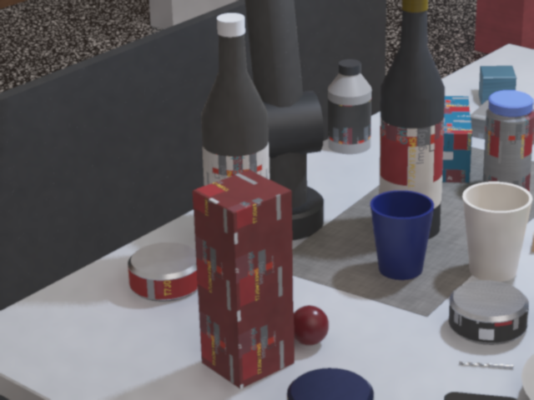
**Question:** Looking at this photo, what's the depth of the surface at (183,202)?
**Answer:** 2.18m

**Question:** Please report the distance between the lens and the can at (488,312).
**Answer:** 1.48m

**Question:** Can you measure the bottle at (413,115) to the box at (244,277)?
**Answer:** 0.36m

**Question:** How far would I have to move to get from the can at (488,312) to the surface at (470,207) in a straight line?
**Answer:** 0.14m

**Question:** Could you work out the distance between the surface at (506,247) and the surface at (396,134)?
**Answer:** 0.19m

